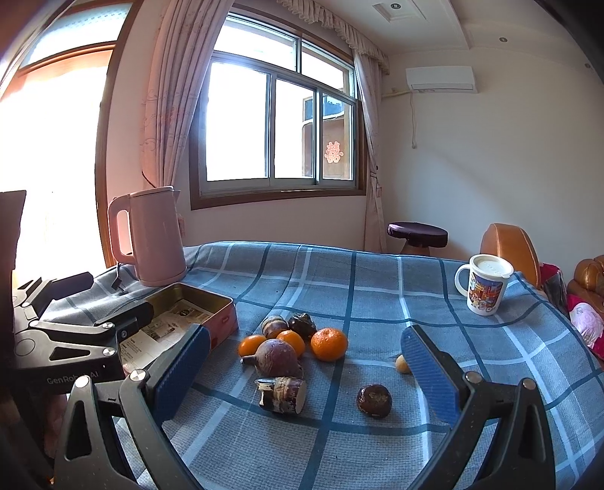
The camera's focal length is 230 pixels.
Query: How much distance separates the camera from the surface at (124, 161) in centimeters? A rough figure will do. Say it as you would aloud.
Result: eighty-two centimetres
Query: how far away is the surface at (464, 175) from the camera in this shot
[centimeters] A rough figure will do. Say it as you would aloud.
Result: one hundred eighty-five centimetres
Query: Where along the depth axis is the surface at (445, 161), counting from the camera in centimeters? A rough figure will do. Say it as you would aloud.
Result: one hundred ninety-six centimetres
